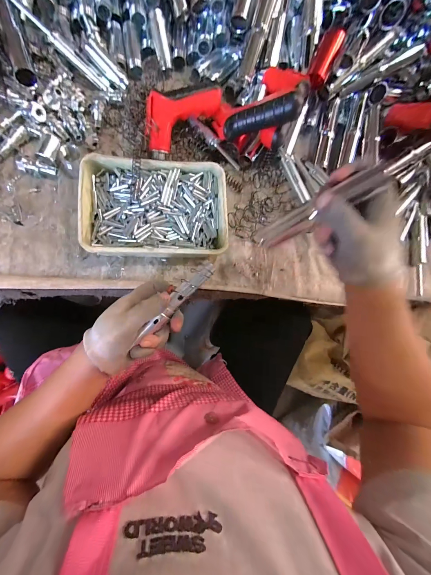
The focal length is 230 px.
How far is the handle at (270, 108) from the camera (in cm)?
32.4
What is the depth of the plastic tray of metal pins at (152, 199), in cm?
33.1
